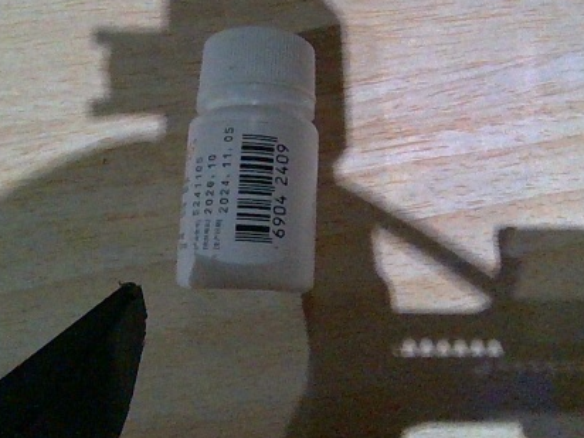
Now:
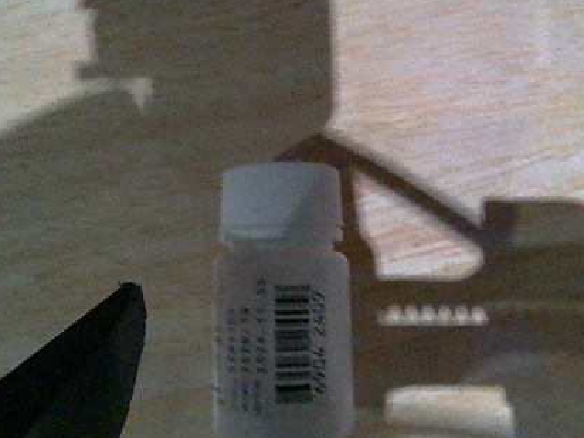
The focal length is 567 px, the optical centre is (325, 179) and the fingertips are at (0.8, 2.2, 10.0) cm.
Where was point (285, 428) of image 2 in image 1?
[241, 266]
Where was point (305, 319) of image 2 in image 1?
[269, 167]
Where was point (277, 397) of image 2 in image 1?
[236, 235]
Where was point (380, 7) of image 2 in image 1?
out of view
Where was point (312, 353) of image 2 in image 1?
[274, 199]
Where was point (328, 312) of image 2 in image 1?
[293, 166]
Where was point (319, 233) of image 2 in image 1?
[290, 98]
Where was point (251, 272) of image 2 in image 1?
[221, 123]
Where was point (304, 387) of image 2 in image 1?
[263, 229]
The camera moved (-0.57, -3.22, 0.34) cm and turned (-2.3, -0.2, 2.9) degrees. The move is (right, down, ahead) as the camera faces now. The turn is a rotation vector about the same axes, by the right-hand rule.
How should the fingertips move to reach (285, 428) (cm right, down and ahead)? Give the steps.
Same point in image 1: (241, 266)
Lens distortion: small
Without the rotation = (241, 266) rotated by (2.3, 0.2, -2.9) degrees = (247, 247)
Shift in y = 247 - 428 = -181 px
Pixels from centre = 247 - 179 = 68 px
Depth = (focal length × move down - pixels from centre × move ahead) / shift = (567 × (-3.22) - 68 × 0.34) / (-181) = (-1825.74 - 23.12) / (-181) = -1848.86 / (-181) = 10.2 cm
Right of the camera = (x - centre x) × depth / focal length = (285 - 325) × 10.2 / 567 = -0.7 cm
Down from the camera = (y - centre y) × depth / focal length = (428 - 179) × 10.2 / 567 = 4.5 cm
Offset = (right, down, depth) - fingertips = (-0.7, 4.5, 10.2) - (0.8, 2.2, 10.0) = (-1.5, 2.3, 0.2) cm
Between the fingers? no
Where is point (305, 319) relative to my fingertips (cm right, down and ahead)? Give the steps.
Same point in image 1: (269, 167)
Lens distortion: small
Without the rotation = (269, 167) rotated by (2.3, 0.2, -2.9) degrees = (270, 147)
Shift in y = 147 - 319 = -172 px
Pixels from centre = 147 - 179 = -32 px
Depth = (focal length × move down - pixels from centre × move ahead) / shift = (567 × (-3.22) - (-32) × 0.34) / (-172) = (-1825.74 - (-10.88)) / (-172) = -1814.86 / (-172) = 10.6 cm
Right of the camera = (x - centre x) × depth / focal length = (305 - 325) × 10.6 / 567 = -0.4 cm
Down from the camera = (y - centre y) × depth / focal length = (319 - 179) × 10.6 / 567 = 2.6 cm
Offset = (right, down, depth) - fingertips = (-0.4, 2.6, 10.6) - (0.8, 2.2, 10.0) = (-1.2, 0.4, 0.6) cm
Between the fingers? yes
